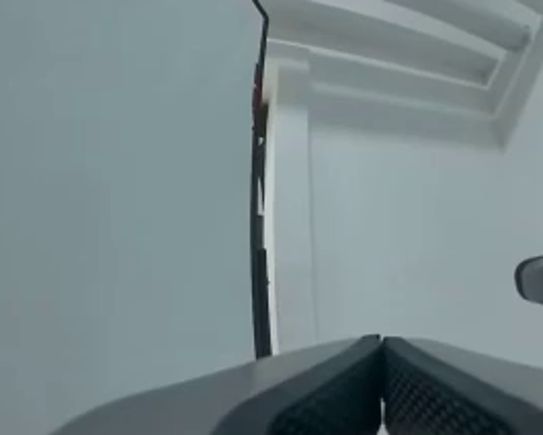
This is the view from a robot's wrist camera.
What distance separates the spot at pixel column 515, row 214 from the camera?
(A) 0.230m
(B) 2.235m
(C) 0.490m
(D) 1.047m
D
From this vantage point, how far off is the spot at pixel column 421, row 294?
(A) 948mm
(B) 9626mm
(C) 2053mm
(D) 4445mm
A
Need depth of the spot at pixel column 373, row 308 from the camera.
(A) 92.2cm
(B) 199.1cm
A
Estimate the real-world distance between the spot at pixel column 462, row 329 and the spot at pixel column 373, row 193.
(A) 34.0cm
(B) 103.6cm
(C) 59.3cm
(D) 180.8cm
C
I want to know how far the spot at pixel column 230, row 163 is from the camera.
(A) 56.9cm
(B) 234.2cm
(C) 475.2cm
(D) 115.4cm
A
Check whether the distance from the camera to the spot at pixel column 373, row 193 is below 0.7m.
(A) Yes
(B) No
B
